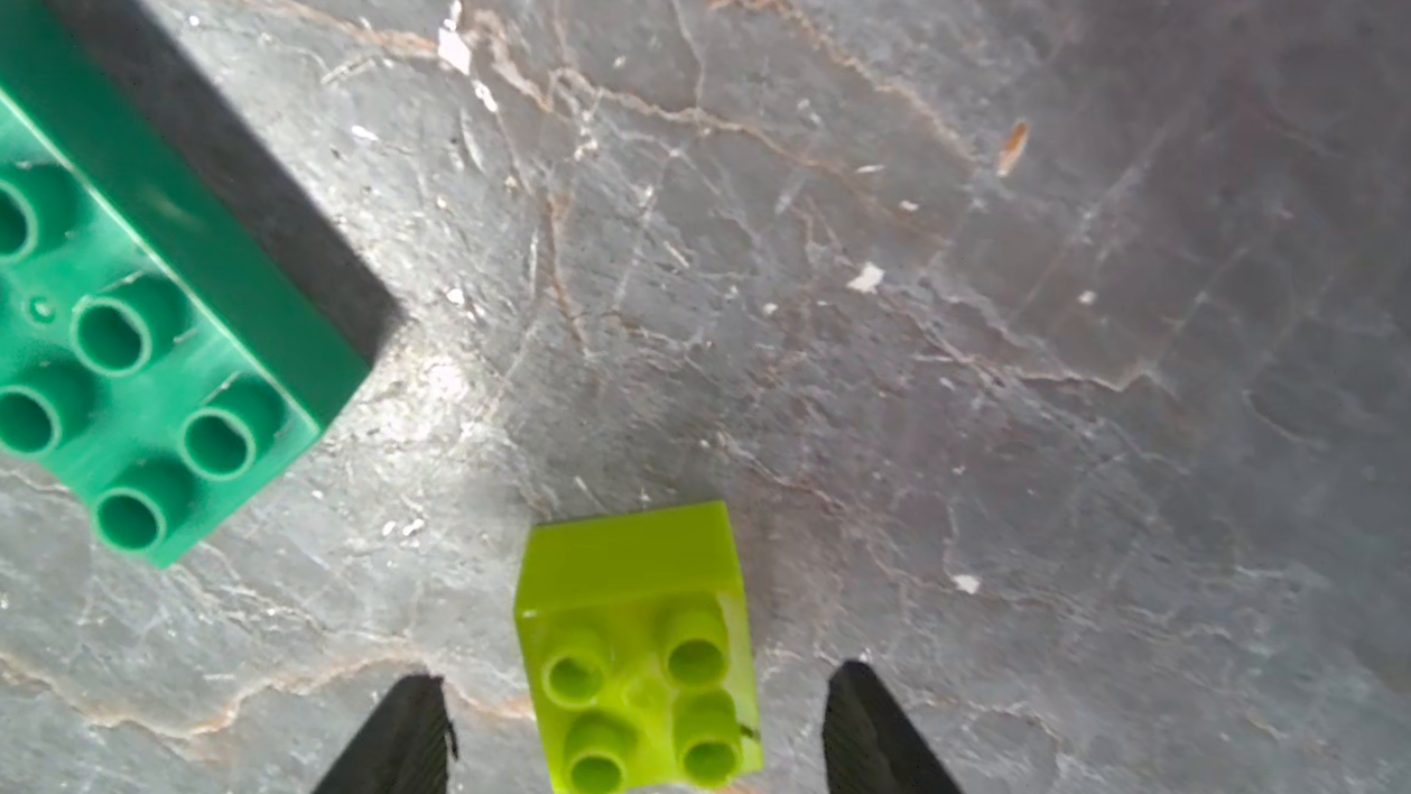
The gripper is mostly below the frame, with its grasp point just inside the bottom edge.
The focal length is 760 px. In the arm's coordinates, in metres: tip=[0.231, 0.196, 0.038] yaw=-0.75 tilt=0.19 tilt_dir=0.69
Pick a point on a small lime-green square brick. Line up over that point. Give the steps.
Small lime-green square brick: at (632, 601)
Where the gripper would land: (630, 694)
Gap right in the picture ~ 0.000 m
Gap up in the picture ~ 0.013 m
Picture right, in the arm's axes = (cos(yaw), sin(yaw)) = (cos(-0.75), sin(-0.75)) = (0.732, -0.682)
Picture up, in the arm's axes = (-sin(yaw), cos(yaw)) = (0.682, 0.732)
Move = gap right * picture right + gap up * picture up = 0.000 * (0.732, -0.682) + 0.013 * (0.682, 0.732) = (0.009, 0.010) m
Goal = tip + move = (0.231, 0.196) + (0.009, 0.010) = (0.240, 0.206) m
Length of the move = sqrt(0.009**2 + 0.010**2) = 0.013 m
Already lined up (within 0.02 m)? 0.013 < 0.02, so yes
